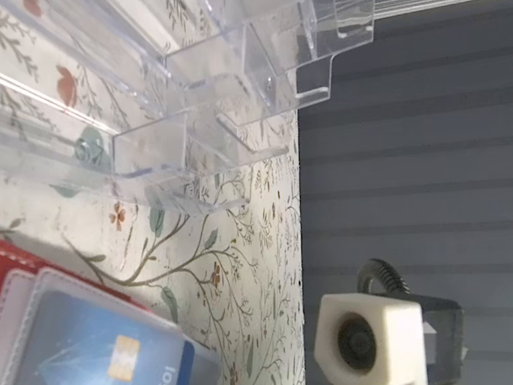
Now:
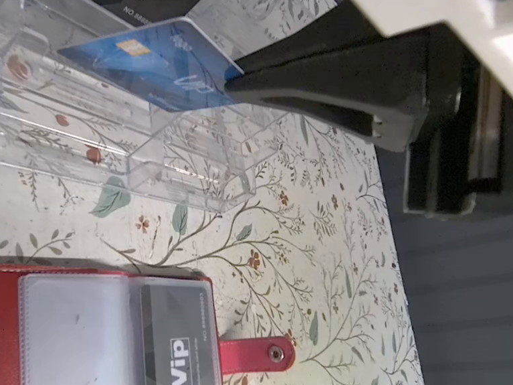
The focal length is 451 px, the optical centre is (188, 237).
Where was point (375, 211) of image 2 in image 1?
[294, 224]
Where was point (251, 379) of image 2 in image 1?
out of view
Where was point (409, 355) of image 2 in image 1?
[300, 377]
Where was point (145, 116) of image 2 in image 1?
[137, 48]
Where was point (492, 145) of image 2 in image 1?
moved
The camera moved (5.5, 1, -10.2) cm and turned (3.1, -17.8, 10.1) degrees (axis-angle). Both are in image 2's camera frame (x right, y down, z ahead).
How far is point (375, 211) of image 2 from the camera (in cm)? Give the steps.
Same point in image 1: (294, 224)
Lens distortion: small
Without the rotation = (294, 224) rotated by (-3.1, 17.8, -10.1) degrees = (456, 214)
Disparity in x = 456 - 375 = 81 px
Pixels from centre = 456 - 188 = 268 px
Depth = (focal length * move right - pixels from centre * move ahead) / disparity = (451 * 5.5 - 268 * (-10.2)) / 81 = (2480.5 - (-2733.6)) / 81 = 5214.1 / 81 = 64.4 cm
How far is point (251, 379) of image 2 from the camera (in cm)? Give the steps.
Same point in image 1: out of view, so can't triangulate
Depth by eye ~ 33.1 cm
